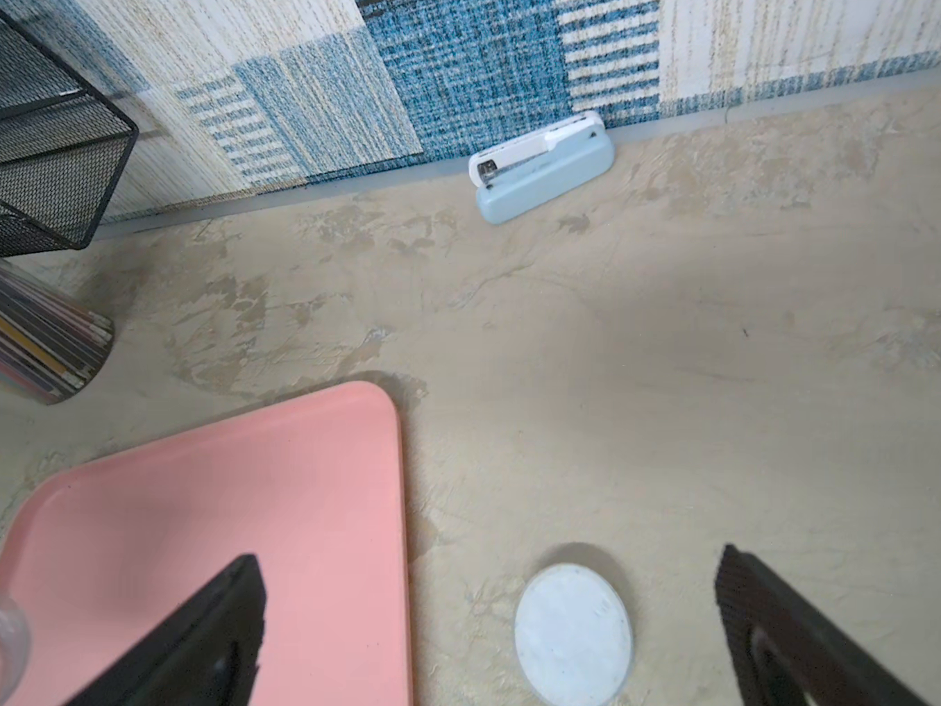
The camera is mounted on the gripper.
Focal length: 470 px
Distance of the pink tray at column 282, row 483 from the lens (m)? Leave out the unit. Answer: 0.303
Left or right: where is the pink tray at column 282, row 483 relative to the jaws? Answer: left
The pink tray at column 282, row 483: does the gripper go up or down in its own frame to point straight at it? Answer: down
